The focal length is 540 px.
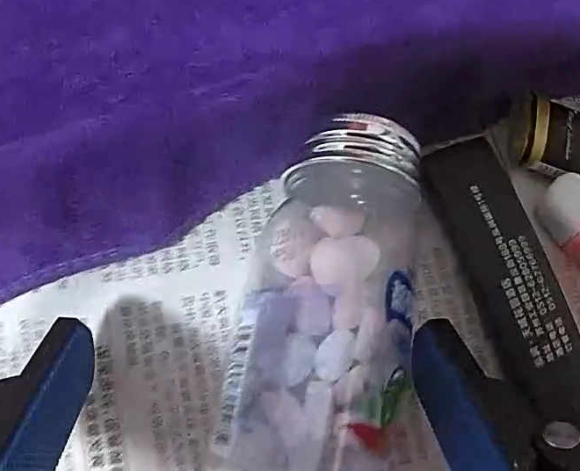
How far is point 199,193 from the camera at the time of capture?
0.392 ft

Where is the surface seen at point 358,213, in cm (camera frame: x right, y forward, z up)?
(1.3, 10.5, 0.4)

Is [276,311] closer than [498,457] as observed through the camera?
No

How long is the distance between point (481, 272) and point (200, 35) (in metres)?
0.101

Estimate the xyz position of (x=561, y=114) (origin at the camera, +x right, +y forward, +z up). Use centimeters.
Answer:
(7.6, 13.4, 3.2)

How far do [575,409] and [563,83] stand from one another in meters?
0.087

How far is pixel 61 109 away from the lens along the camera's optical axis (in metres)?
0.140

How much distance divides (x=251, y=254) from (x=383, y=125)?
0.045 meters

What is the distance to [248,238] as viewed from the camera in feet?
0.437

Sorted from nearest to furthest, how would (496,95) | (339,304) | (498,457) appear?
(498,457)
(339,304)
(496,95)

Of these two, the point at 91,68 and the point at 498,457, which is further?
the point at 91,68

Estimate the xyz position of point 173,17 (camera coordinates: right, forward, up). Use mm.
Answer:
(-35, 150, 66)

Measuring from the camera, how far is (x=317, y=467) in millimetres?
89

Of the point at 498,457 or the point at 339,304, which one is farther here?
the point at 339,304

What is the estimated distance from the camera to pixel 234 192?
0.126 m

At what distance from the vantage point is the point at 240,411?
0.095 m

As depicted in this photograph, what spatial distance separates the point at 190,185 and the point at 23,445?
6.5 cm

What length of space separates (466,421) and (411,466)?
36 millimetres

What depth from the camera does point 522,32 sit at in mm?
111

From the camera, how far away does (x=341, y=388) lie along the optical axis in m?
0.092

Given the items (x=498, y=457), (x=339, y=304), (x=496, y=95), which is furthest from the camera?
(x=496, y=95)

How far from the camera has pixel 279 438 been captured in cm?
9.1

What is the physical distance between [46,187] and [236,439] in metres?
0.063
